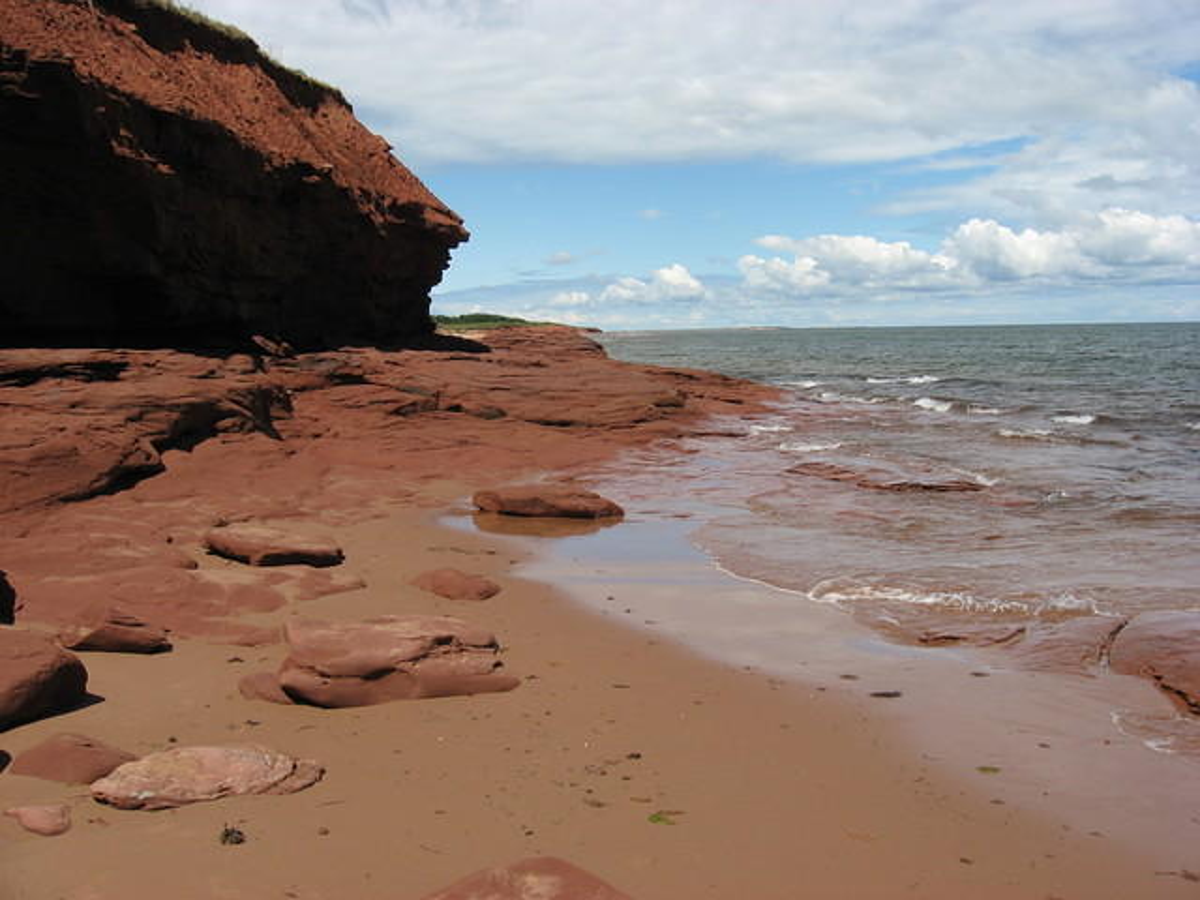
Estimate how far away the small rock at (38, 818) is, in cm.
376.6
